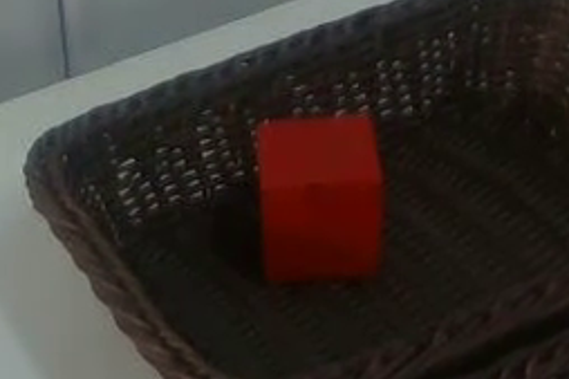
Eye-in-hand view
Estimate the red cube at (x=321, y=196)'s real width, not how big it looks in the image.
5.0 centimetres

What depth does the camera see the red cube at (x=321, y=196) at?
55.7 centimetres

